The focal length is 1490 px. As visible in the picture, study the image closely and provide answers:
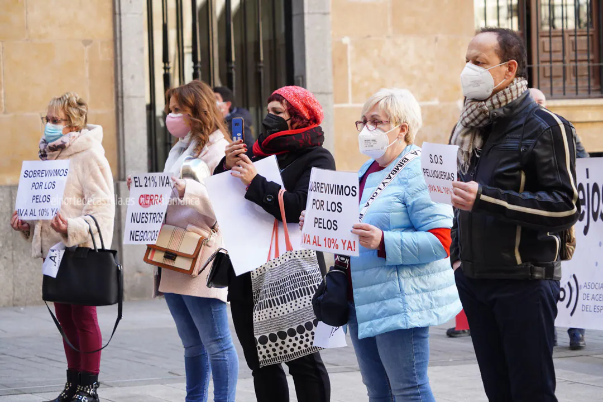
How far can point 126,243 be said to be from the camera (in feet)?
27.9

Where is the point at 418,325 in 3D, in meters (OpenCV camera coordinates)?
(0.48, 0.51, 6.13)

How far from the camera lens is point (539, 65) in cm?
2078

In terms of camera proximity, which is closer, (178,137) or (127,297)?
(178,137)

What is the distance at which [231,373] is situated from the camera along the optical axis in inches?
312

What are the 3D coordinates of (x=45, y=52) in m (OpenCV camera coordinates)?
(-2.87, -1.66, 16.75)

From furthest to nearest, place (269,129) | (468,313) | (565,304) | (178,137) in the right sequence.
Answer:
(565,304), (178,137), (269,129), (468,313)

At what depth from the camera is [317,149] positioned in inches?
286

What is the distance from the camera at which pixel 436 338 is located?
13.1m

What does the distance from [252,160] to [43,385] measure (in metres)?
3.41

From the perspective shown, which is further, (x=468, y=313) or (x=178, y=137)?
(x=178, y=137)

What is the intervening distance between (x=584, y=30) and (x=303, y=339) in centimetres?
1550

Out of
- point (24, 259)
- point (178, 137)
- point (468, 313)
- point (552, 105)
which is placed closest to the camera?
point (468, 313)

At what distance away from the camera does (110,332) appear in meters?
13.7

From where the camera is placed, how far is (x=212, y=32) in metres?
18.4

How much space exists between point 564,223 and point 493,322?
1.76 feet

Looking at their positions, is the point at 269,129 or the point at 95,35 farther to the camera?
the point at 95,35

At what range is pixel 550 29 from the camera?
20640mm

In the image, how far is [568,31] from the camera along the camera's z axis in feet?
70.2

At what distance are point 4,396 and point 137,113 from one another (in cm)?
788

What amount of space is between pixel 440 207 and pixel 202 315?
2.07 metres

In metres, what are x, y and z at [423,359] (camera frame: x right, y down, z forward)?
(0.51, 0.66, 6.21)

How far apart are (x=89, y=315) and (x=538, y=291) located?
4.37m
